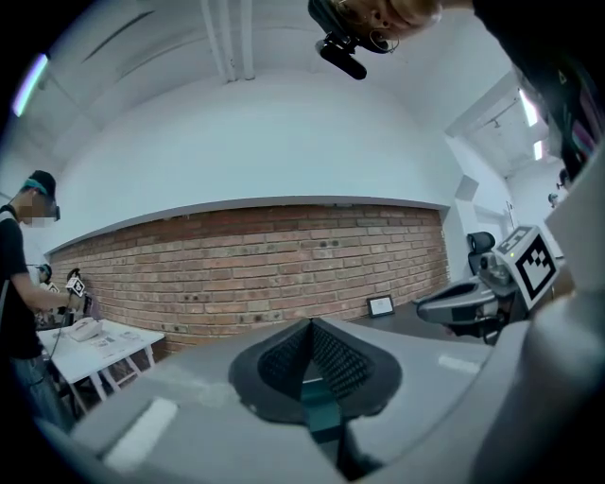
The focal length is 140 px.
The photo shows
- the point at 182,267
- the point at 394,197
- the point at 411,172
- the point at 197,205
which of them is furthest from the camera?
the point at 411,172

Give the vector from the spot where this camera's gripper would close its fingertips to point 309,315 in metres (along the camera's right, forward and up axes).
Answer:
(0.016, 0.577, -0.316)

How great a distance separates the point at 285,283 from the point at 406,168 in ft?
3.551

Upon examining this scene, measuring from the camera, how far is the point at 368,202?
0.781m

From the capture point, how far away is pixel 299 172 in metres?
0.668

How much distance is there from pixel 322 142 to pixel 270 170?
1.194 ft

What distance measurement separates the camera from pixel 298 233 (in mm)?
755

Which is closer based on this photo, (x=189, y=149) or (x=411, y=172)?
(x=189, y=149)

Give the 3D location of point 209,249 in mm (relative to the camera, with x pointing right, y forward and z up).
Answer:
(-503, 671, -29)

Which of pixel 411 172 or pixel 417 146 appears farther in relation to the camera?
pixel 417 146

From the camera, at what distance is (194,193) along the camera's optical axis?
0.577 m

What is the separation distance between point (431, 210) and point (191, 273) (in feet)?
5.745

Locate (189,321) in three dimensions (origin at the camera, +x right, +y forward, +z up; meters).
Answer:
(-0.618, 0.584, -0.421)

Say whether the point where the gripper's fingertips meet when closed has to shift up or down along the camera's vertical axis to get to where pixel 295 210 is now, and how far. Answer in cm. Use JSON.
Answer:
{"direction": "up", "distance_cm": 23.8}

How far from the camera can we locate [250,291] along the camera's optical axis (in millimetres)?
668

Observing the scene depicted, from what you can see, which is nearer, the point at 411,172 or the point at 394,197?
the point at 394,197

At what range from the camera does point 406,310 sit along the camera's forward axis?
66.2cm

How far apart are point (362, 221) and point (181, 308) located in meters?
1.155

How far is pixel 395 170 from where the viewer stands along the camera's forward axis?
2.535ft

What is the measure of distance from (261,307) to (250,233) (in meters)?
0.386

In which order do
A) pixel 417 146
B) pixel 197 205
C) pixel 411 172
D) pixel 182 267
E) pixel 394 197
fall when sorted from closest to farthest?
pixel 197 205
pixel 182 267
pixel 394 197
pixel 411 172
pixel 417 146

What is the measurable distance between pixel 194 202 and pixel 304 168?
22.51 inches

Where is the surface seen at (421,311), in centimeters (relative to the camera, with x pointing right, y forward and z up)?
(15.9, 15.3, -9.3)

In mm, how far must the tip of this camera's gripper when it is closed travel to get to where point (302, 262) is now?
624

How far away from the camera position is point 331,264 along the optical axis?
0.752 meters

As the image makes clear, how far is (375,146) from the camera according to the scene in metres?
0.783

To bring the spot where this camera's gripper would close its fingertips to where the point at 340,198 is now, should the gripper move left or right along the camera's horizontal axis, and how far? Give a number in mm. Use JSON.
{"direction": "right", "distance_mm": 181}
